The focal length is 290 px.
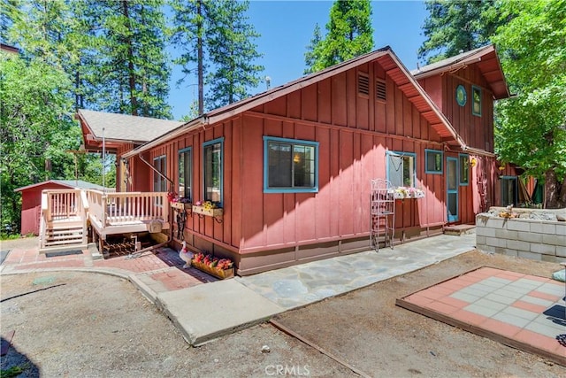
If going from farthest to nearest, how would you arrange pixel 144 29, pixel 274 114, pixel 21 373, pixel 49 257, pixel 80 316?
pixel 144 29 → pixel 49 257 → pixel 274 114 → pixel 80 316 → pixel 21 373

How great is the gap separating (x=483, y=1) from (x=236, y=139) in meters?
21.6

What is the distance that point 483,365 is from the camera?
8.81ft

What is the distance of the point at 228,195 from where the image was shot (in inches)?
216

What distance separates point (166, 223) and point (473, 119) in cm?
1181

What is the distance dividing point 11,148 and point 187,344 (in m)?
15.0

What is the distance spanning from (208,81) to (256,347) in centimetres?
2018

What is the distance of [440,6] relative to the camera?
21781mm

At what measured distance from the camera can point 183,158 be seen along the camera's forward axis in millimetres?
7680

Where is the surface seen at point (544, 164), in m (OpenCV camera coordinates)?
(8.78, -0.83, 9.72)

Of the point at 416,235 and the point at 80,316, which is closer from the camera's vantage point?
the point at 80,316

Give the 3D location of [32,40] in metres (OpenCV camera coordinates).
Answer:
(-12.67, -7.51, 14.62)

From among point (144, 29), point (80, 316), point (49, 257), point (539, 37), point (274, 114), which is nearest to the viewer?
point (80, 316)

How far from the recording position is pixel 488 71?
1155 cm

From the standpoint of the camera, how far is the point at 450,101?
34.0ft

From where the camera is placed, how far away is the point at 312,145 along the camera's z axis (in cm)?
604

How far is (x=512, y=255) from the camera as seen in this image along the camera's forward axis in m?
6.51

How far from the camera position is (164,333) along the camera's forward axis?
354 cm

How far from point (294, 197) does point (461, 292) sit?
3.16m

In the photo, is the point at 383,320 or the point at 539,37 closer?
the point at 383,320

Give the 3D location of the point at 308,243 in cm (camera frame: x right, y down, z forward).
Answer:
(52, 114, 602)

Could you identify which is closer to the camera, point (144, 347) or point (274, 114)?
point (144, 347)

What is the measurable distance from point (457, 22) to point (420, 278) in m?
21.1
